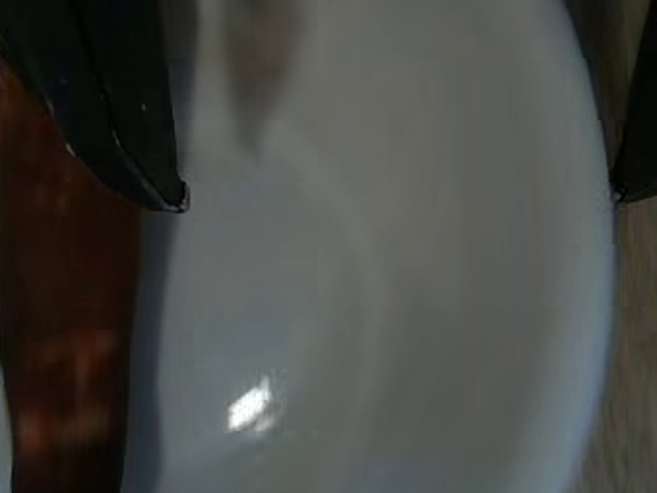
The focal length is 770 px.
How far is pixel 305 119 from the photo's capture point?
0.435ft

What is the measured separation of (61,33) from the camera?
0.075 metres

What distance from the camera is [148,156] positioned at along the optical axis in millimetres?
99

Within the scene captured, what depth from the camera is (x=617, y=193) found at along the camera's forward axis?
0.337ft

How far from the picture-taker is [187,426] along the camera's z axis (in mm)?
146
